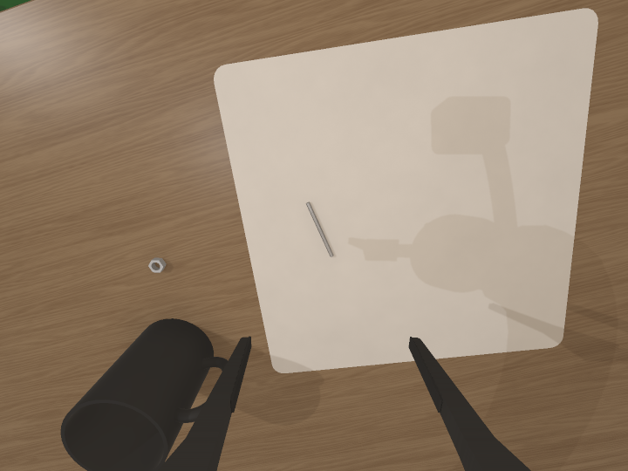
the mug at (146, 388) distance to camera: 9.7 in
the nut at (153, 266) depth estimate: 12.2 in
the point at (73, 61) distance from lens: 10.3 in
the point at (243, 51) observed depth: 10.1 in
